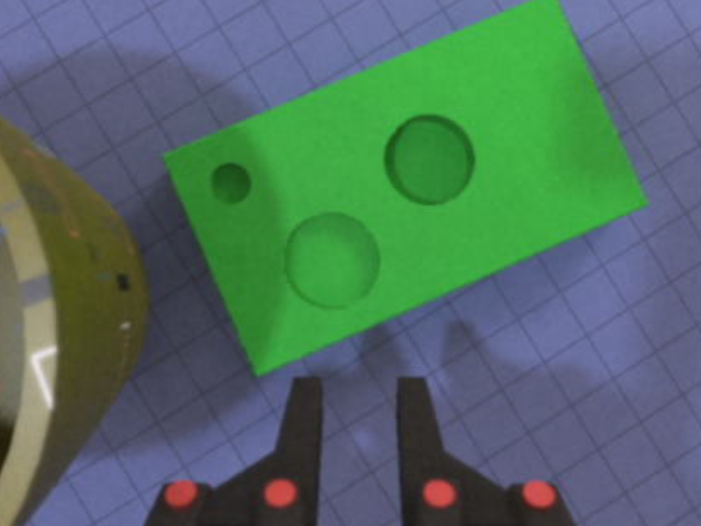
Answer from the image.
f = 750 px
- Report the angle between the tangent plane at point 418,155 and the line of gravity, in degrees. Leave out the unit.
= 90
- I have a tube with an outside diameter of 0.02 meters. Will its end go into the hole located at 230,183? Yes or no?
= No.
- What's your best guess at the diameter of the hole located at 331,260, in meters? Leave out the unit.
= 0.02
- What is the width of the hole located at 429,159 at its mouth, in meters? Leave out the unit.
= 0.02
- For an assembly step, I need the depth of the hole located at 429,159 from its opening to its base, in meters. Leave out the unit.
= 0.01
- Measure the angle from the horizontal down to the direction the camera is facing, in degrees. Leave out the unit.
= 88
